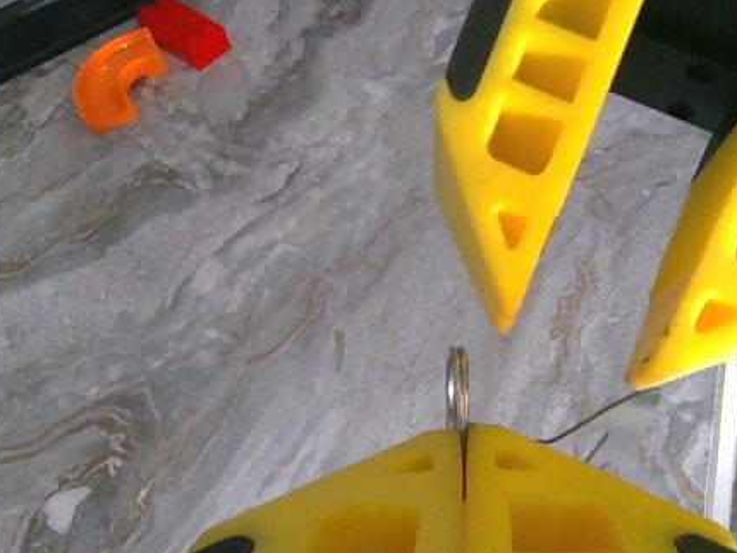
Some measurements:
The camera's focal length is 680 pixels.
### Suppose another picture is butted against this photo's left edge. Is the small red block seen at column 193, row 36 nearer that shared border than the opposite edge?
Yes

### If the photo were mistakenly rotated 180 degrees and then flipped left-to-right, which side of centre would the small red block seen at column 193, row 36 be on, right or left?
Left

